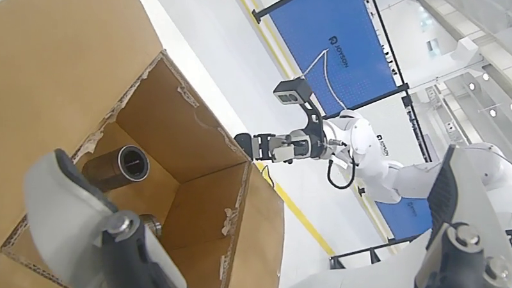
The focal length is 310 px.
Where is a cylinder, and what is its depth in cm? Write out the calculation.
Pixel: (126, 166)
Endpoints: (109, 152), (122, 186)
Apparent span = √((122 - 109)² + (186 - 152)²) = 36 px
Real span ≈ 4.9 cm
Depth = focal length · real span / apparent span = 310 · 4.9 / 36 = 42.2 cm
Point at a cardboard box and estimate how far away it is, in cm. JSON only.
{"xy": [66, 64], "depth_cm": 24.5}
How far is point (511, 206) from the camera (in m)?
0.468
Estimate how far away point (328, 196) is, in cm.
318.2
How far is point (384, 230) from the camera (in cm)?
412.7
